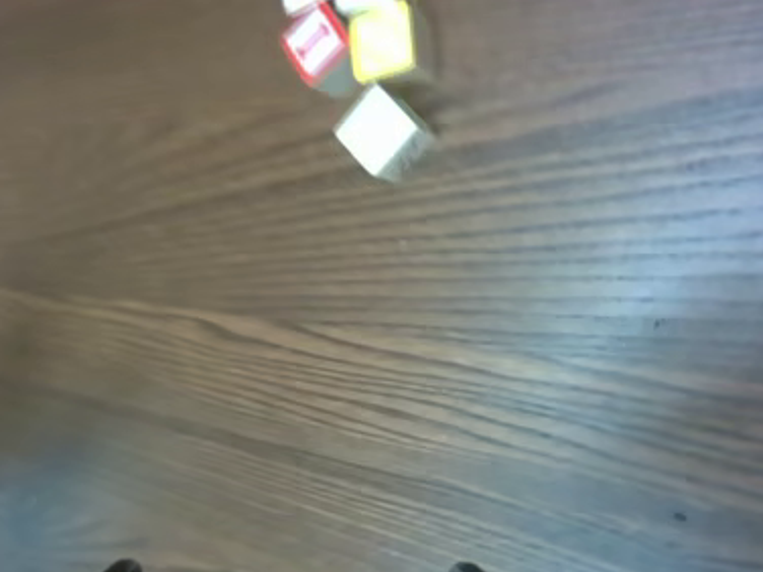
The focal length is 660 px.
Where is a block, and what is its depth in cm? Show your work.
Pixel: (384, 134)
Endpoints: (353, 108), (413, 162)
Size in the image = √((413 - 353)² + (162 - 108)²) = 81 px
True size ≈ 3.9 cm
Depth = focal length · true size / size in the image = 660 · 3.9 / 81 = 31.8 cm
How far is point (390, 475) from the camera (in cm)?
35.1
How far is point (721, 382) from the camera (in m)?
0.264
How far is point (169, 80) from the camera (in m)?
0.414
